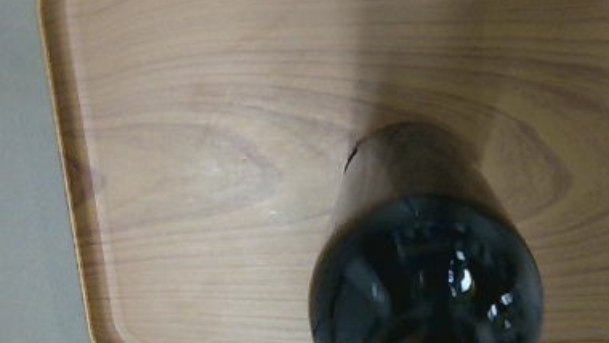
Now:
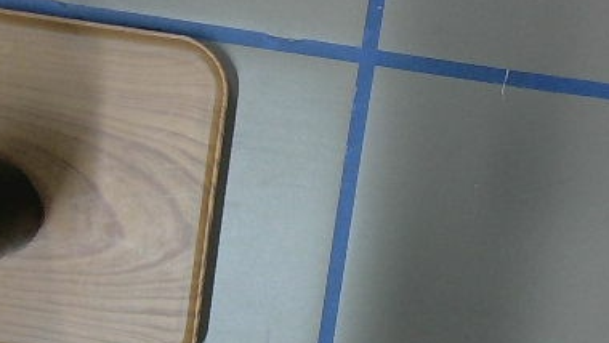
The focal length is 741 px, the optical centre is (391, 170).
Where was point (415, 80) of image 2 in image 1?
out of view
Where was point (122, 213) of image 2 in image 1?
[567, 156]
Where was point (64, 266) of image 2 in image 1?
hidden
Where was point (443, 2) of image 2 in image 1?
out of view
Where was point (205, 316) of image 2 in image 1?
out of view
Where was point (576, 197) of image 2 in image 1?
out of view
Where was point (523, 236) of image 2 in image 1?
out of view
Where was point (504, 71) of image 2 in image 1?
out of view
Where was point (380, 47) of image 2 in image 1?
out of view
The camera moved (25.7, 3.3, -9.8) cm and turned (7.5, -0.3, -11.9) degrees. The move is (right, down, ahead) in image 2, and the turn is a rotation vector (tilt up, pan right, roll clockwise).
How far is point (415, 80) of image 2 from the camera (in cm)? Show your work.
In image 1: out of view, so can't triangulate
Estimated depth: about 46.6 cm
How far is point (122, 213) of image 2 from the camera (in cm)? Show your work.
In image 1: (567, 156)
Lens distortion: small
With the camera's turn undone = (567, 156) rotated by (-7.5, 0.3, 11.9) degrees = (562, 290)
Parallax in x = 562 - 122 = 440 px
Pixels from centre = 562 - 391 = 171 px
Depth = (focal length * move right - pixels from centre * move ahead) / parallax = (741 * 25.7 - 171 * (-9.8)) / 440 = (19043.7 - (-1675.8)) / 440 = 20719.5 / 440 = 47.1 cm
